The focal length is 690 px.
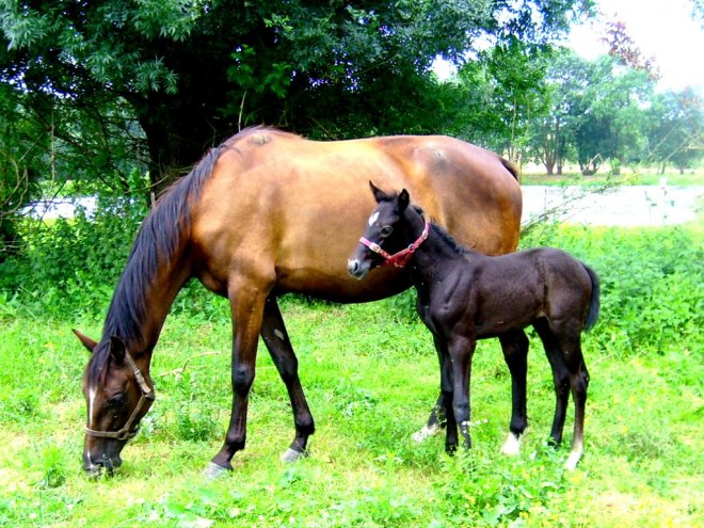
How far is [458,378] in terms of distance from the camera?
4102 millimetres

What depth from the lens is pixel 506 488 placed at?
355 cm

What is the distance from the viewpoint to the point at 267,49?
325 inches

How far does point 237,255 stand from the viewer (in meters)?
4.34

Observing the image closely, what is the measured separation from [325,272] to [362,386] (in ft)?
5.89

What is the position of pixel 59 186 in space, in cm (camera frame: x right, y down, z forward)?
(-404, -108, 955)

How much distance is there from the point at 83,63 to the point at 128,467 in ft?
17.6

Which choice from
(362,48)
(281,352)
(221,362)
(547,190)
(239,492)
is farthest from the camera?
(547,190)

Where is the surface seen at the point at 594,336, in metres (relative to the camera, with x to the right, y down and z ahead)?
(2.34, 0.70, 6.68)

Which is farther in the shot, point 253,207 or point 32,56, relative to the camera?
point 32,56

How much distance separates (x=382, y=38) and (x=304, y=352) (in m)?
3.81

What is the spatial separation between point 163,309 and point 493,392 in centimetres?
290

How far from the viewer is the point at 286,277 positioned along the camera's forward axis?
4.51 m

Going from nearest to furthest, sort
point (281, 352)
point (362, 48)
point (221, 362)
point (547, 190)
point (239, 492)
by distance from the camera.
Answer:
point (239, 492), point (281, 352), point (221, 362), point (362, 48), point (547, 190)

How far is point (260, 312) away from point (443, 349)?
1.24 meters

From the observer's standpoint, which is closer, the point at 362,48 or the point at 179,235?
the point at 179,235

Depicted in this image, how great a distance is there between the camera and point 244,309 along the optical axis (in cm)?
431

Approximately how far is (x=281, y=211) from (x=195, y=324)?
12.2ft

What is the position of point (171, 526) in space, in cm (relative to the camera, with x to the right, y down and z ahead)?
(-90, 131, 346)

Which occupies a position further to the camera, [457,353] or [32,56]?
[32,56]

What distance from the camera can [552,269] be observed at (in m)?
4.19

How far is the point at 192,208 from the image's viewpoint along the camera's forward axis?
4.41 meters

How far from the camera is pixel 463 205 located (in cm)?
491
